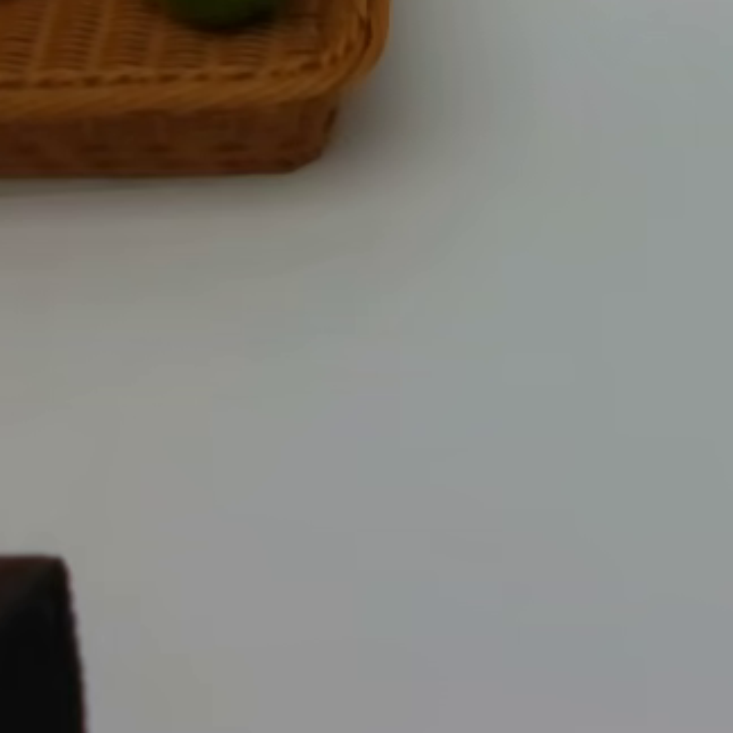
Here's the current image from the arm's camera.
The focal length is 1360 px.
**How far should the hand move laterally to line up with the tan basket located at <75, 75>? Answer in mm.**
In the left-right direction, the tan basket located at <75, 75> is displaced from the claw by 151 mm left.

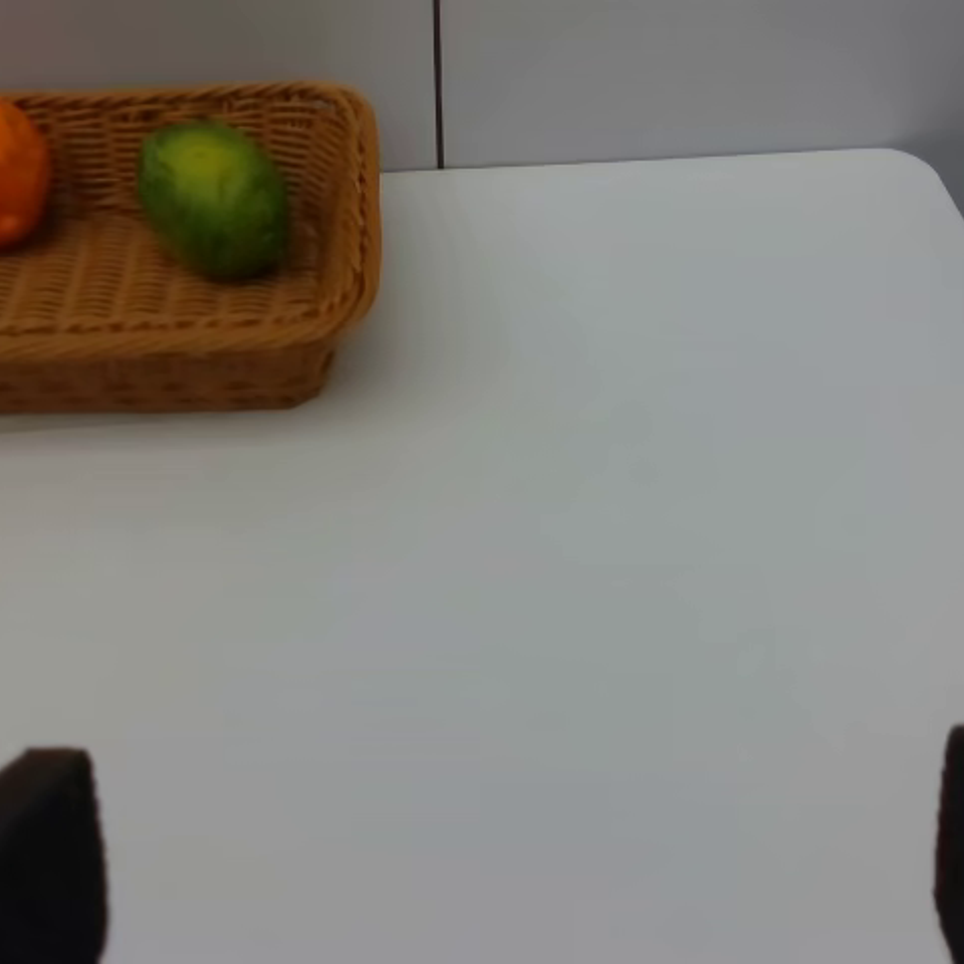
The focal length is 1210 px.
**How far should the hand move laterally to line up with the tan basket located at <101, 362>? Answer in mm.**
In the left-right direction, the tan basket located at <101, 362> is displaced from the claw by 151 mm left.

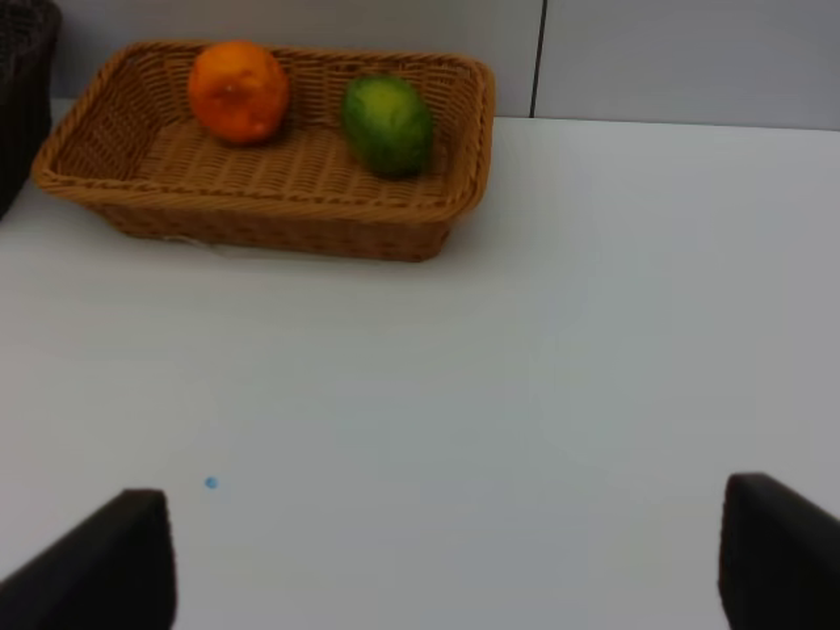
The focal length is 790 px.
**How far should the hand move laterally to line up with the tan basket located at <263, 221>? Answer in mm.**
In the left-right direction, the tan basket is displaced from the claw by 105 mm left.

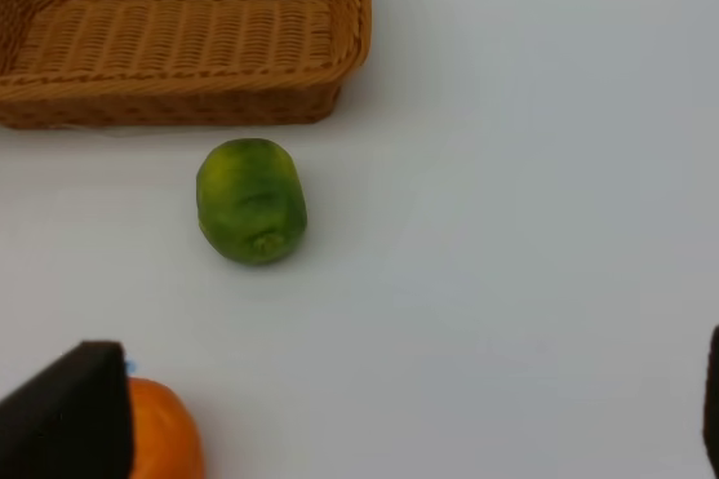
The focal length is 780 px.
**How far should the hand move laterally to line up with the orange? Answer in mm.**
In the left-right direction, the orange is displaced from the claw by 103 mm left.

